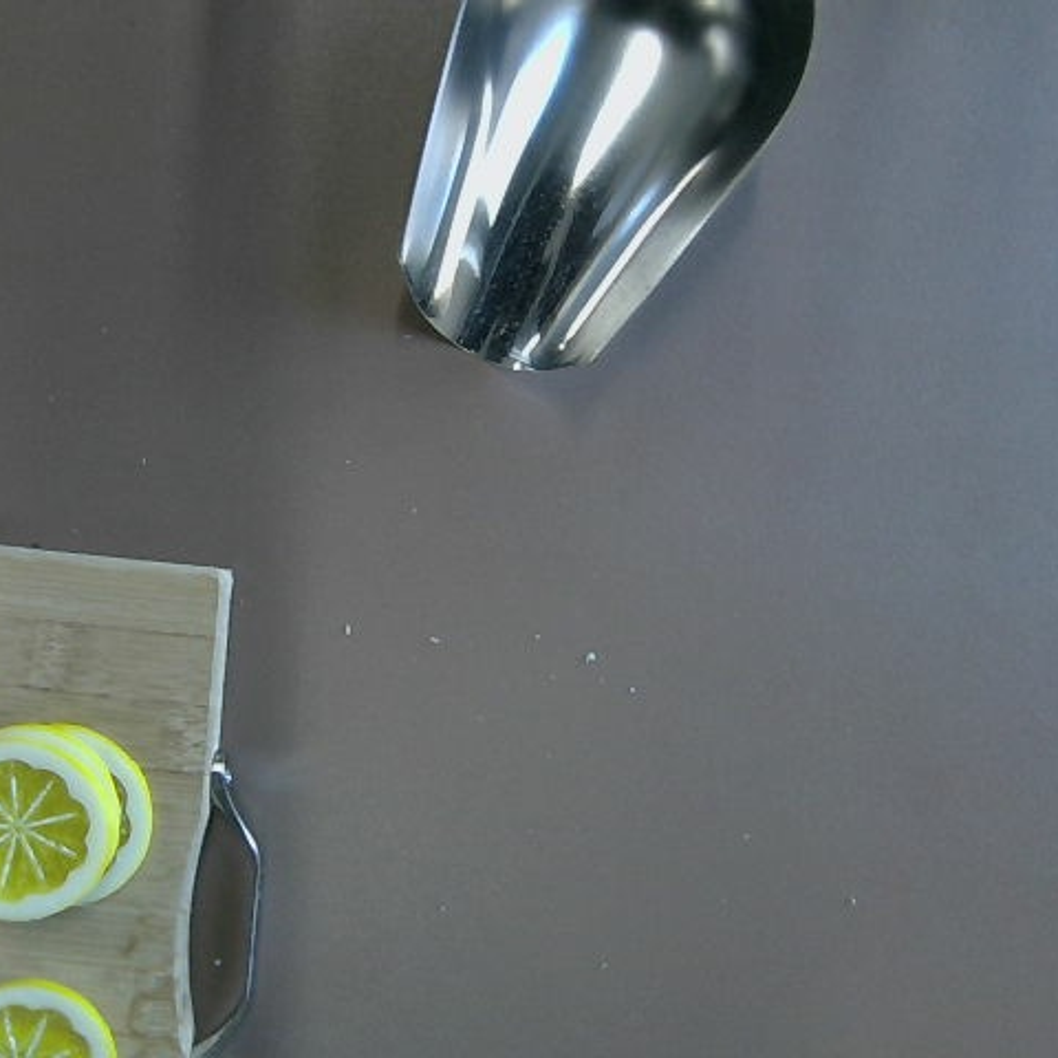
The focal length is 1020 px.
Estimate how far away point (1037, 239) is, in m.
0.33
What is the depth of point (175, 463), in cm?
33.5
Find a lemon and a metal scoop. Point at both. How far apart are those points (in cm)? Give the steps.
Lemon: pixel (18, 1019), depth ≈ 32.5 cm
Metal scoop: pixel (598, 122), depth ≈ 30.1 cm
Gap in the image plane ≈ 33.1 cm
Depth gap = 32.5 − 30.1 = 2.4 cm
Total distance = √(gap in the image plane² + depth gap²) = √(33.1² + 2.4²) = 33.2 cm
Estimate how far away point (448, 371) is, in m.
0.33
